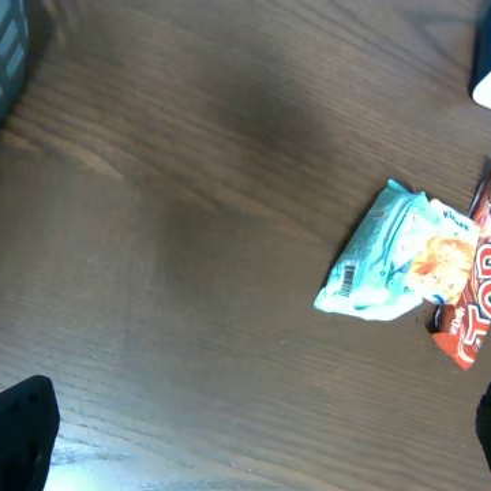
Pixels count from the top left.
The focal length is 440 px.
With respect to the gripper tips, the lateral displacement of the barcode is 6.4 cm to the right.
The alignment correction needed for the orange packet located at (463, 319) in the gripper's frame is 15.8 cm to the right and 13.6 cm down.
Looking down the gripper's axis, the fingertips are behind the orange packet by 22.2 cm.
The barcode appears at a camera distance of 34.0 cm.
